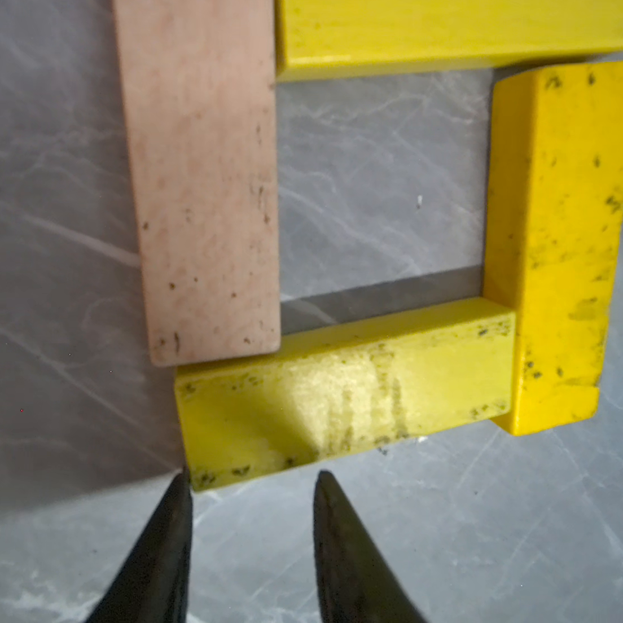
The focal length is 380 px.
Operator: Actual length of the block located at (563, 118), please.
Robot: About 92 millimetres, I think.
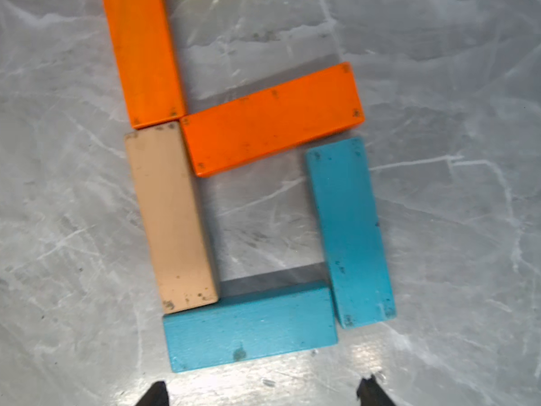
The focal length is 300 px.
Operator: Actual length of the orange plank located at (311, 106), please.
Robot: About 89 millimetres, I think.
